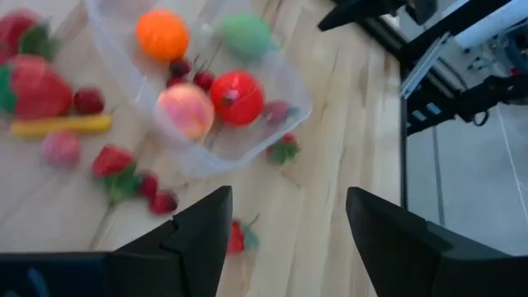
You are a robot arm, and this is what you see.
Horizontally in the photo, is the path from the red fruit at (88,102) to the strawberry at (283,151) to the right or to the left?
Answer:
Right
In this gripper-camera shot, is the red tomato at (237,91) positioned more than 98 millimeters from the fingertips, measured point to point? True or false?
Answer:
True
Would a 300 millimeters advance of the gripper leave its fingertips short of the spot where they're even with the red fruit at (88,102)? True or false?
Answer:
False
